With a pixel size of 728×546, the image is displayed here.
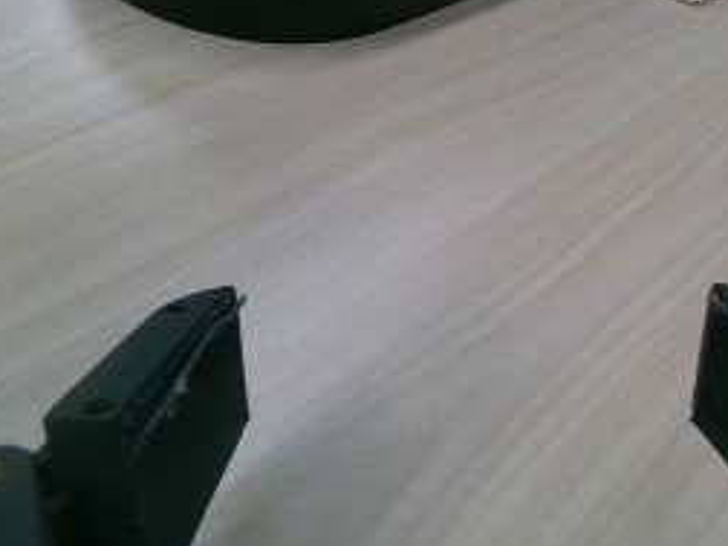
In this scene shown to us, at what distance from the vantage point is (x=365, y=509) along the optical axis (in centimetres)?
13.4

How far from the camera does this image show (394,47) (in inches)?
8.27

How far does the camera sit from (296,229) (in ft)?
0.55

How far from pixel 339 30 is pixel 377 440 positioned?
0.13m

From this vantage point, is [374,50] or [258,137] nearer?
[258,137]

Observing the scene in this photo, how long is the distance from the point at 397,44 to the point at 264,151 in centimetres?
6.5

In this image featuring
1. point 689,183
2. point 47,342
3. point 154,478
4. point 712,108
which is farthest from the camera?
point 712,108

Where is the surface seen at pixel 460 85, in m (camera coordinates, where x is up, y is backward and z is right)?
(0.062, -0.206, 0.032)

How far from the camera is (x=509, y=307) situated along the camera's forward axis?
0.17m

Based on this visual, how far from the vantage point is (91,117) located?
0.579 ft

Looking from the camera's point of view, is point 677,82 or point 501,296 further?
point 677,82

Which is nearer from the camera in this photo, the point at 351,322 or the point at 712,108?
the point at 351,322

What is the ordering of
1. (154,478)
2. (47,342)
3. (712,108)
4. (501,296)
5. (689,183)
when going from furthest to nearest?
(712,108), (689,183), (501,296), (47,342), (154,478)

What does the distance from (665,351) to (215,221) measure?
0.13 meters

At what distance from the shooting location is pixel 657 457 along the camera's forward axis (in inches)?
5.88

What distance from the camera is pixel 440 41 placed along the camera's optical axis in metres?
0.21

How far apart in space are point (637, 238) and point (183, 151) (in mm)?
134

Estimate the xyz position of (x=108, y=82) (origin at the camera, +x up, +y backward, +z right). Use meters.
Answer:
(0.054, -0.184, -0.072)

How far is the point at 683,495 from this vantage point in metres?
0.14

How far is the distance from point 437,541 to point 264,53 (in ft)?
0.49

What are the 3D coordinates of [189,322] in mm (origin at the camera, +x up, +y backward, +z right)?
(-7, -87, -23)

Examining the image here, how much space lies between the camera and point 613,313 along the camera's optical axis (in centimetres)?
16.9
